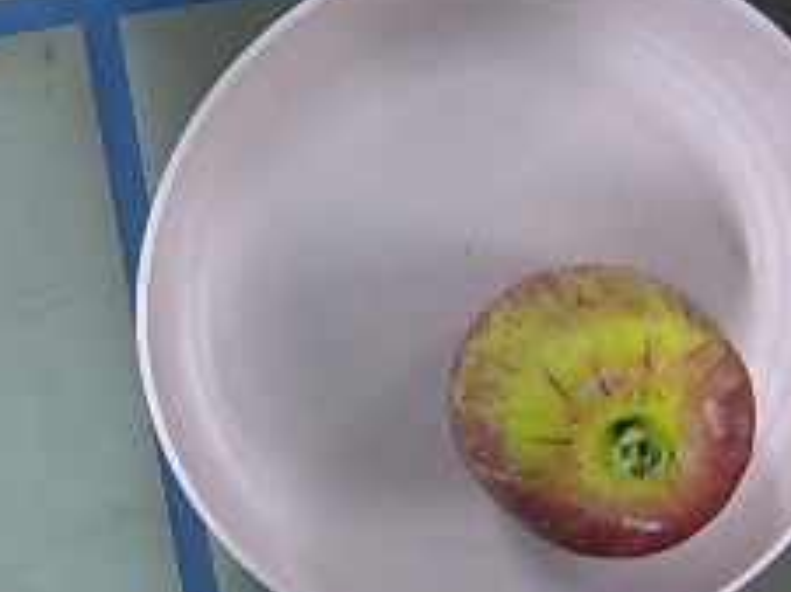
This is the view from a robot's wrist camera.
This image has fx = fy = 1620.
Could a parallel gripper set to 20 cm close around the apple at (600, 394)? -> Yes
